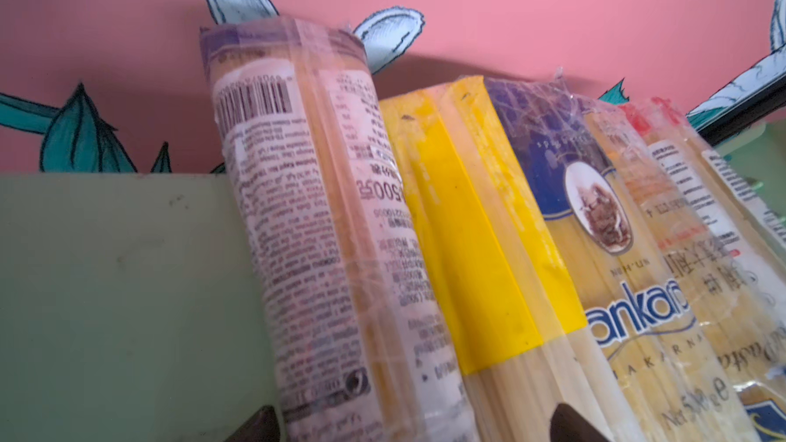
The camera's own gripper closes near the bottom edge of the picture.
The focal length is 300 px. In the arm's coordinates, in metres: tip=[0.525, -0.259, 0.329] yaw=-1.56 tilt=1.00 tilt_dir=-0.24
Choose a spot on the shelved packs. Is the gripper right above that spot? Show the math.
Shelved packs: at (478, 247)
Where the gripper would land: (410, 422)
Offset right in the picture ≈ 0.033 m
Offset up in the picture ≈ 0.063 m
Picture right, in the arm's axes = (cos(yaw), sin(yaw)) = (cos(-1.56), sin(-1.56)) = (0.011, -1.000)
Picture up, in the arm's axes = (-sin(yaw), cos(yaw)) = (1.000, 0.011)
Move = offset right * picture right + offset up * picture up = 0.033 * (0.011, -1.000) + 0.063 * (1.000, 0.011) = (0.063, -0.032) m
New position = tip + move = (0.525, -0.259) + (0.063, -0.032) = (0.588, -0.291) m
Length of the move = sqrt(0.063^2 + (-0.032)^2) = 0.071 m
Lined up (within 0.02 m)? 0.071 >= 0.02, so no
